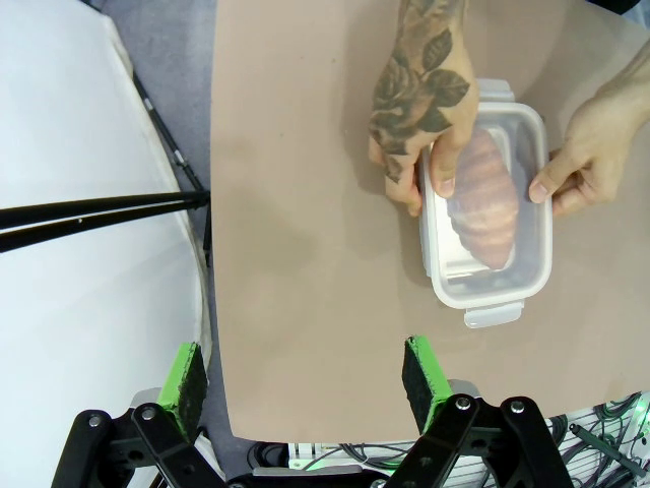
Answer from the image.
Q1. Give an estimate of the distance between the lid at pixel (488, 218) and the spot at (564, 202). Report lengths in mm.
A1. Roughly 82 millimetres.

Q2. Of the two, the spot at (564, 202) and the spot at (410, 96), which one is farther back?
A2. The farther one is the spot at (564, 202).

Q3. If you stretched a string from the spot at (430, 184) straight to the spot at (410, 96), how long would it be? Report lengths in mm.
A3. That's roughly 96 millimetres.

